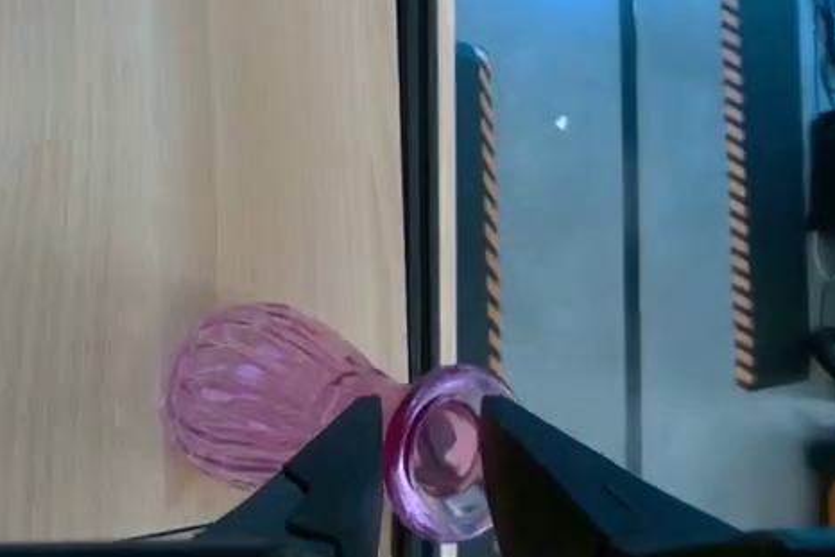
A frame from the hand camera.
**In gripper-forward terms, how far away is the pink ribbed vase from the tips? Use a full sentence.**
The pink ribbed vase lies ahead of the gripper tips, along the gripper axis, by 10.5 cm.

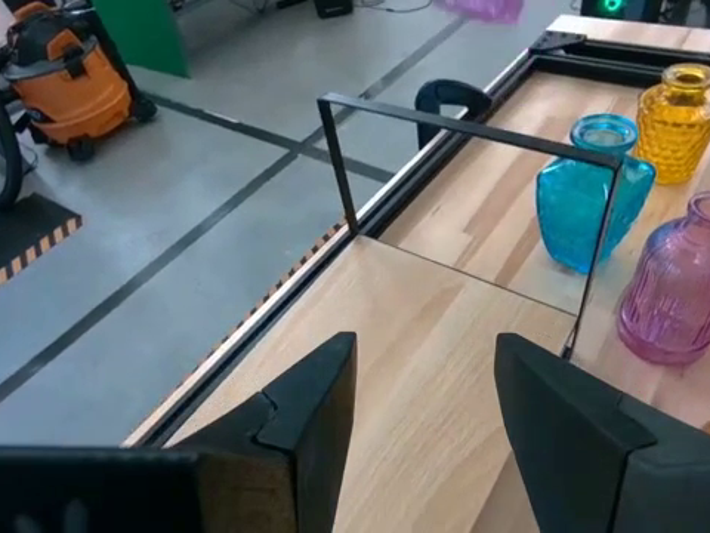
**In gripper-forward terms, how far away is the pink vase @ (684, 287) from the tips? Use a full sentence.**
The pink vase @ (684, 287) lies ahead of the gripper tips, along the gripper axis, by 18.7 cm.

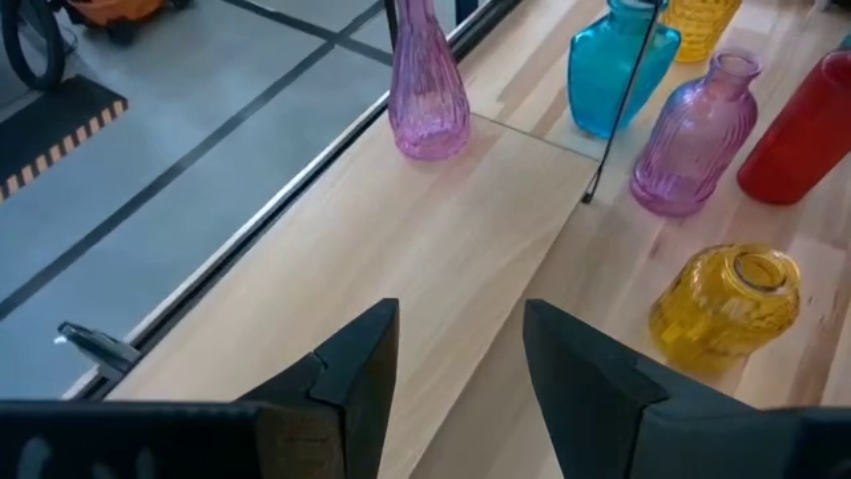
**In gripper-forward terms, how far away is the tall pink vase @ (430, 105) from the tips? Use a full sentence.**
The tall pink vase @ (430, 105) lies ahead of the gripper tips, along the gripper axis, by 25.0 cm.

